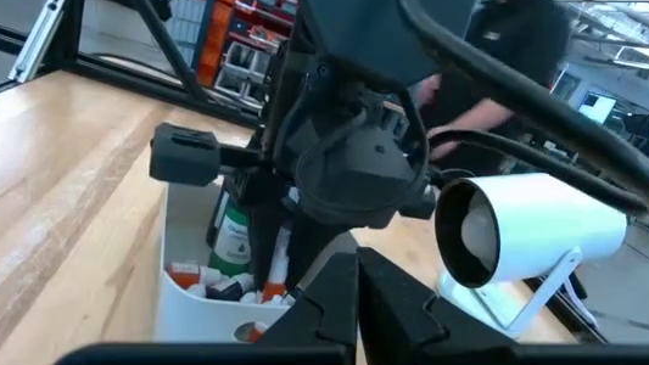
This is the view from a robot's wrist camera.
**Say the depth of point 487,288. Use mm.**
459 millimetres

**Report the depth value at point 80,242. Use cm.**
30.5 centimetres

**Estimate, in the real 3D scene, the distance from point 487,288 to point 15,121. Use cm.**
57.4 centimetres

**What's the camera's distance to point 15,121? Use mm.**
435 millimetres

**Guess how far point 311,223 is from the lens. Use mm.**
249 millimetres

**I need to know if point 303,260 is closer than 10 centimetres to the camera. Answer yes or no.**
no

